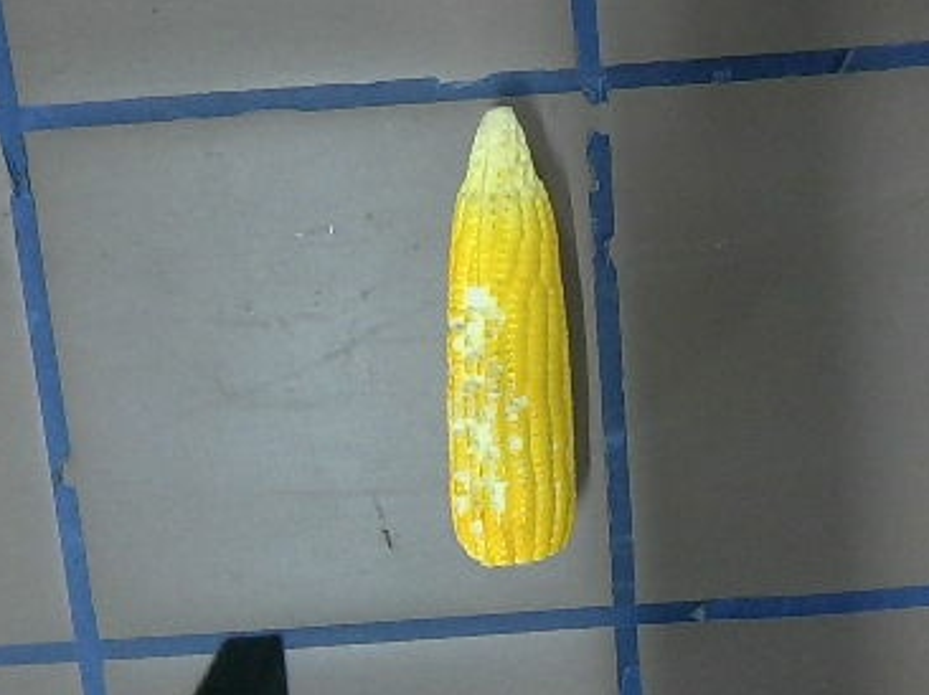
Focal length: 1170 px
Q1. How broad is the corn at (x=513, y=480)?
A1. 48 mm

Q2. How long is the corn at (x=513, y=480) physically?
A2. 186 mm

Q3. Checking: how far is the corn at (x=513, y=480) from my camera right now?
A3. 473 mm

